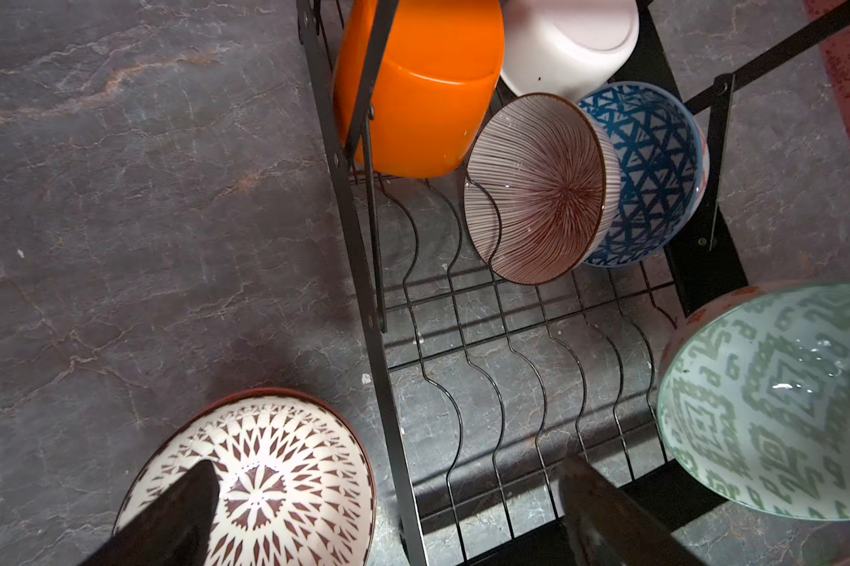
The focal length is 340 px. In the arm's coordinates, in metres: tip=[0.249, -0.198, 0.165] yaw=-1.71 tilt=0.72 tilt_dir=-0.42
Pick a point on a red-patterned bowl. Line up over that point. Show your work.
Red-patterned bowl: at (274, 494)
Where the gripper would land: (350, 421)
Gap right in the picture ≈ -0.038 m
Gap up in the picture ≈ -0.043 m
Picture right, in the arm's axes = (cos(yaw), sin(yaw)) = (cos(-1.71), sin(-1.71)) = (-0.139, -0.990)
Picture up, in the arm's axes = (-sin(yaw), cos(yaw)) = (0.990, -0.139)
Move = gap right × picture right + gap up × picture up = -0.038 × (-0.139, -0.990) + (-0.043) × (0.990, -0.139) = (-0.037, 0.044) m
New position = tip + move = (0.249, -0.198) + (-0.037, 0.044) = (0.212, -0.154) m
Distance to move = √((-0.037)² + 0.044²) = 0.057 m
Lined up before moving (within 0.02 m)? 0.057 ≥ 0.02, so no
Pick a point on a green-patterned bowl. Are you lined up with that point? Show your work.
Green-patterned bowl: at (776, 400)
Where the gripper would land: (350, 421)
Gap right in the picture ≈ 0.243 m
Gap up in the picture ≈ 0.005 m
Picture right, in the arm's axes = (cos(yaw), sin(yaw)) = (cos(-1.71), sin(-1.71)) = (-0.139, -0.990)
Picture up, in the arm's axes = (-sin(yaw), cos(yaw)) = (0.990, -0.139)
Move = gap right × picture right + gap up × picture up = 0.243 × (-0.139, -0.990) + 0.005 × (0.990, -0.139) = (-0.029, -0.241) m
New position = tip + move = (0.249, -0.198) + (-0.029, -0.241) = (0.220, -0.439) m
Distance to move = √((-0.029)² + (-0.241)²) = 0.243 m
Lined up (within 0.02 m)? 0.243 ≥ 0.02, so no
